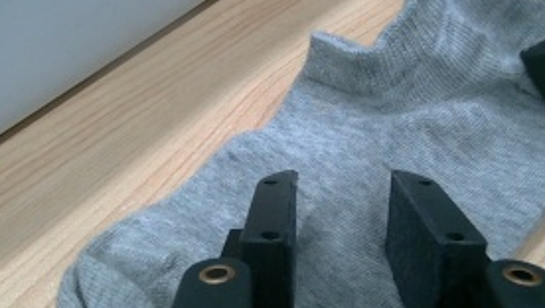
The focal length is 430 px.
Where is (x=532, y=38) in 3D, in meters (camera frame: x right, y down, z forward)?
(0.070, -0.031, 0.113)

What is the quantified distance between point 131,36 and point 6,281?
93mm

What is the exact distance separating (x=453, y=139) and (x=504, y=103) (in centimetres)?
1.9

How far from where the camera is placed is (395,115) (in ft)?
0.371

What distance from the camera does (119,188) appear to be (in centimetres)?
13.6

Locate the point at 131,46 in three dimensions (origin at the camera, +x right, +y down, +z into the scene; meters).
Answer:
(-0.053, -0.040, 0.168)

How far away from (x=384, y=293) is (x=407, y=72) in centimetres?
5.7

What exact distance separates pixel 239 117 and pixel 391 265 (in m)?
0.076

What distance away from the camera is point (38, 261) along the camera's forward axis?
0.408 ft

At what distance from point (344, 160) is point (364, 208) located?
0.014 m

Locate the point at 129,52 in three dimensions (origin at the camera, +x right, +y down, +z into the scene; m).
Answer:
(-0.055, -0.039, 0.172)

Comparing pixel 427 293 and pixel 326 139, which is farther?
pixel 326 139

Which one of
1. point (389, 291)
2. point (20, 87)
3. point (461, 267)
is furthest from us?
point (20, 87)

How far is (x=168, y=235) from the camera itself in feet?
0.342

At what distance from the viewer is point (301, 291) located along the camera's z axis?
0.302 ft

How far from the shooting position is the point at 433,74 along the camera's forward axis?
110mm

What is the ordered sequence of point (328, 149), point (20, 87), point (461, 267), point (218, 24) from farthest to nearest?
point (218, 24) → point (20, 87) → point (328, 149) → point (461, 267)

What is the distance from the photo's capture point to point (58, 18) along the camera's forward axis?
0.143m

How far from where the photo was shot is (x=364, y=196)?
10.3 centimetres

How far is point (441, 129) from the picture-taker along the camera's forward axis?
4.19 inches

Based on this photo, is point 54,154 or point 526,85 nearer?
point 526,85

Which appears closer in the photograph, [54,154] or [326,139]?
[326,139]

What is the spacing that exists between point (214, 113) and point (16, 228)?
0.069 meters
